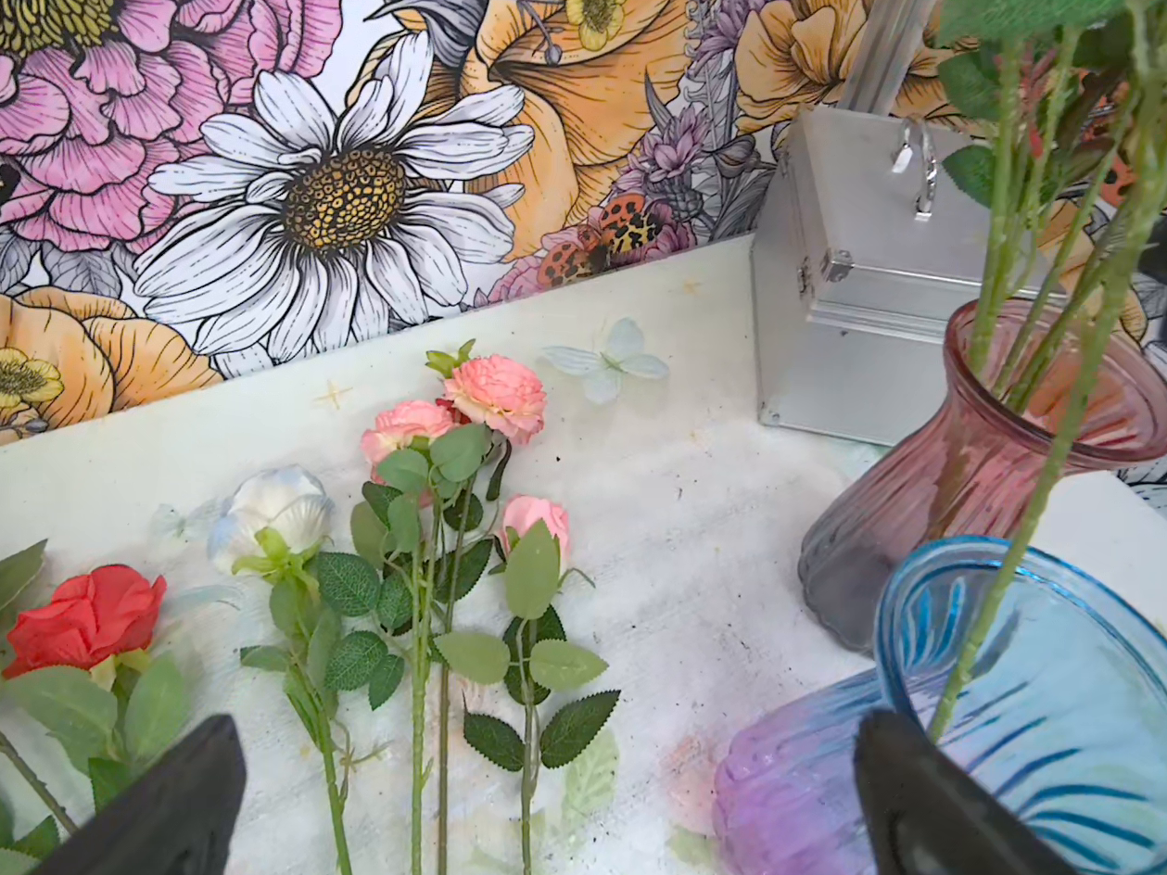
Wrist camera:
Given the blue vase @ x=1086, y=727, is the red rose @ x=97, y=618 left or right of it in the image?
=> Left.
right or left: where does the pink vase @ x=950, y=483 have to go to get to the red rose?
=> Left.
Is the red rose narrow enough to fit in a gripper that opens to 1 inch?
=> No.
